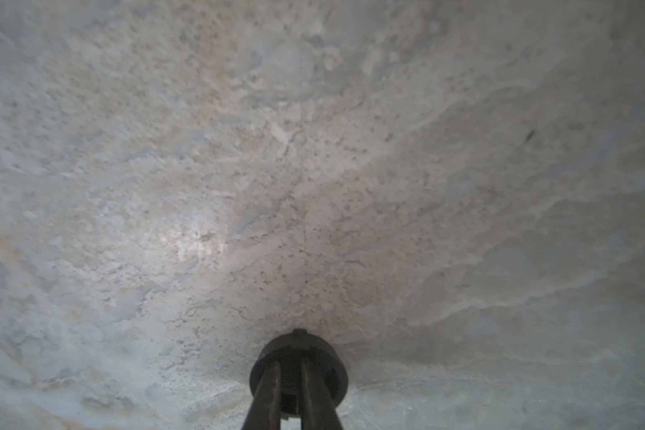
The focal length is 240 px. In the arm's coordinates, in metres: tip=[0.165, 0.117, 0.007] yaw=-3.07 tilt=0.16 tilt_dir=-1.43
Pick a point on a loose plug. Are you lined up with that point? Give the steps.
Loose plug: at (298, 346)
Where the gripper would land: (291, 365)
Offset right in the picture ≈ 0.003 m
Offset up in the picture ≈ 0.011 m
Picture right, in the arm's axes = (cos(yaw), sin(yaw)) = (cos(-3.07), sin(-3.07)) = (-0.997, -0.072)
Picture up, in the arm's axes = (-sin(yaw), cos(yaw)) = (0.072, -0.997)
Move = offset right × picture right + offset up × picture up = 0.003 × (-0.997, -0.072) + 0.011 × (0.072, -0.997) = (-0.002, -0.011) m
Target = tip + move = (0.165, 0.117) + (-0.002, -0.011) = (0.163, 0.106) m
Distance to move = √((-0.002)² + (-0.011)²) = 0.011 m
Lined up (within 0.02 m)? 0.011 < 0.02, so yes
